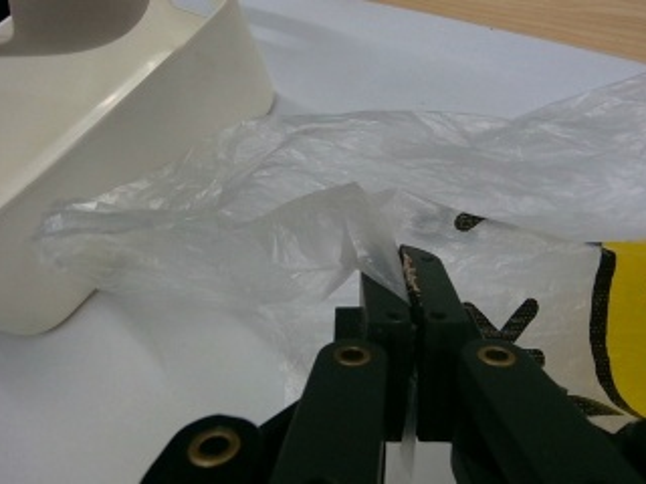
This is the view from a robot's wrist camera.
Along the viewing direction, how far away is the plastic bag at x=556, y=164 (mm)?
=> ~243 millimetres
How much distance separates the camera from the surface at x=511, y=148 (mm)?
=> ~260 millimetres
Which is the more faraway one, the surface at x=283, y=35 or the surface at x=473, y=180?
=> the surface at x=283, y=35
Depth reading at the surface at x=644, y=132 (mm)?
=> ~240 millimetres
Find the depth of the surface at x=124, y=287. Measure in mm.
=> ~296 millimetres
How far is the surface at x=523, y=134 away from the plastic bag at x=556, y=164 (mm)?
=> ~30 millimetres
